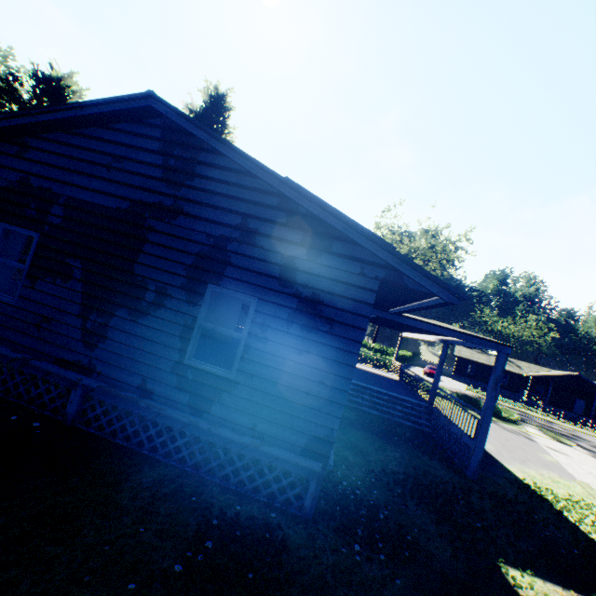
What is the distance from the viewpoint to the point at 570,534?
25.2 feet

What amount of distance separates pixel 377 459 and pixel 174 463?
5825mm

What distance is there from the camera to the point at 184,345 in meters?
5.77

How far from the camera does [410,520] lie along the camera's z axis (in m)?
6.18

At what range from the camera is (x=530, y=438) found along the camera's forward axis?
1939cm

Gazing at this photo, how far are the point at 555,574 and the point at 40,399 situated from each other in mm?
10845

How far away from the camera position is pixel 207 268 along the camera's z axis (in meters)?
5.86

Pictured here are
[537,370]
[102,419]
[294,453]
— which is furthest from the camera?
[537,370]

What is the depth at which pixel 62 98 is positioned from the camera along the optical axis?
99.9 feet

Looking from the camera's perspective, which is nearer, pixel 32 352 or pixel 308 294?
pixel 308 294

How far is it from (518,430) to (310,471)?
22527 millimetres

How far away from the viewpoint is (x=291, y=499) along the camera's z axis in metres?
5.65

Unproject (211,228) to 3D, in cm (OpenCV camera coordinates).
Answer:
(-171, -138, 592)

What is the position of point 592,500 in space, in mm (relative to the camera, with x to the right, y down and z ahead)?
(10687, 7344, 10805)

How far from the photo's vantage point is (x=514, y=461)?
42.2 ft

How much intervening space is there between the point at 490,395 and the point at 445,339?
17.1ft

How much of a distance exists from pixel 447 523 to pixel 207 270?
24.3ft

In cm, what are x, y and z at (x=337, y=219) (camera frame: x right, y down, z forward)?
(67, -134, 506)

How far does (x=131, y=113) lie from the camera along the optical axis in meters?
6.10

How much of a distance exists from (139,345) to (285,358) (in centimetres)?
293

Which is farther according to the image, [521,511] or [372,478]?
[521,511]

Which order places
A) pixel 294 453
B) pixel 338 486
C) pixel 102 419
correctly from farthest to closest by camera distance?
1. pixel 338 486
2. pixel 102 419
3. pixel 294 453

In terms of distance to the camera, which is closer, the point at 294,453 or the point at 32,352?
the point at 294,453
